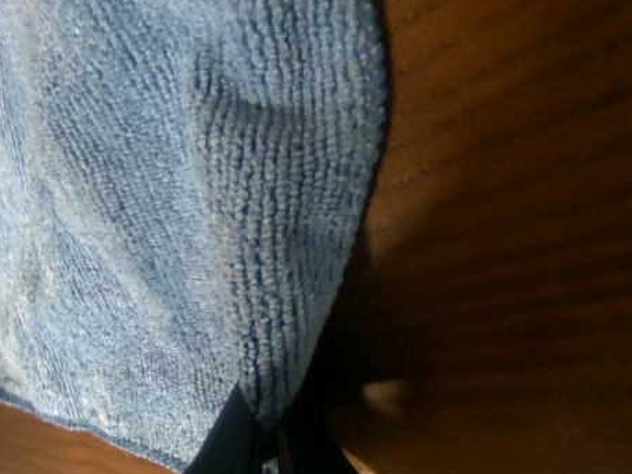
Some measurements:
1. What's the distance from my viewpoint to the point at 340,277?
It's 0.083 metres away.
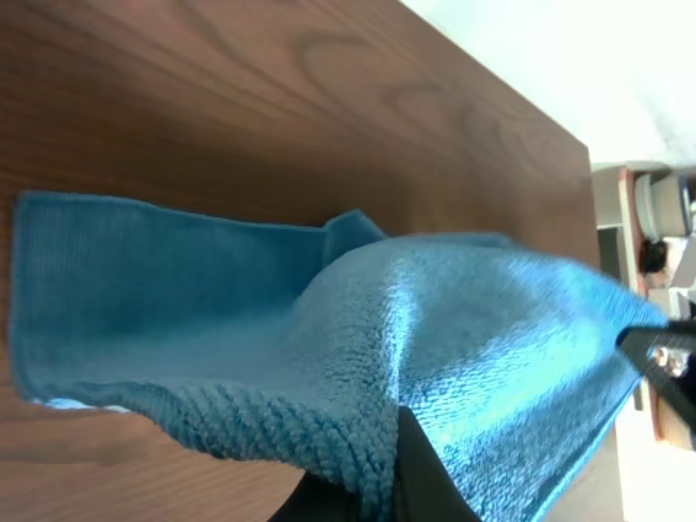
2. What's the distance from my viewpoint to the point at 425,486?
It's 0.061 metres away.
